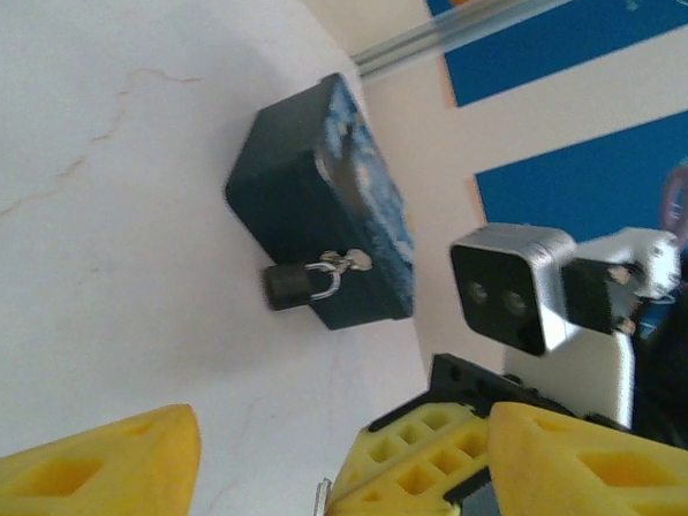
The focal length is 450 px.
[request] What's the depth to the blue starry tin?
[reply] around 29.0 cm
[request] Locate the padlock with one point.
[reply] (299,286)
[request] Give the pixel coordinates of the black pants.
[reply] not visible
[request] I want to know how far pixel (250,177) is from the camera.
[reply] around 29.3 cm
[request] does pixel (199,249) exceed 50 cm in distance from the camera
Yes or no?
[reply] no
